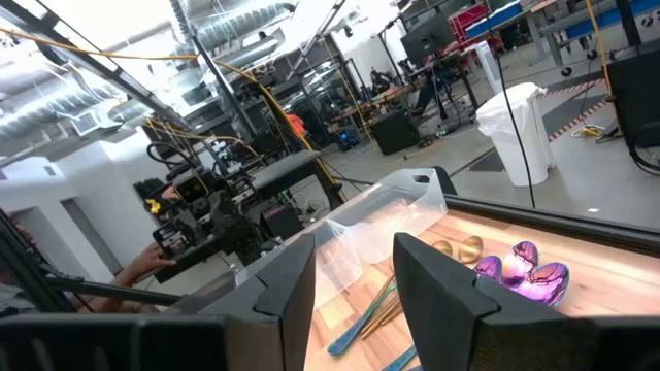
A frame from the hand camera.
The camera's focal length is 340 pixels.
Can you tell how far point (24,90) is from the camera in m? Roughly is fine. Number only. 3.5
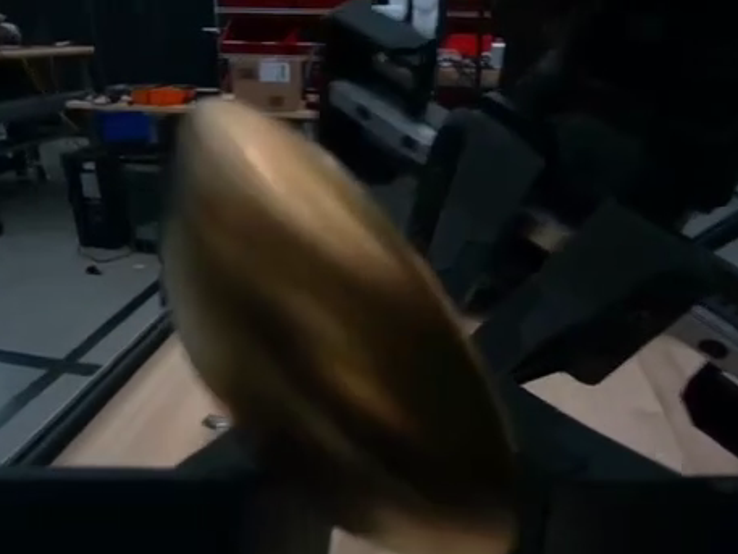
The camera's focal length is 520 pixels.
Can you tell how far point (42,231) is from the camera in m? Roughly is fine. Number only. 3.1
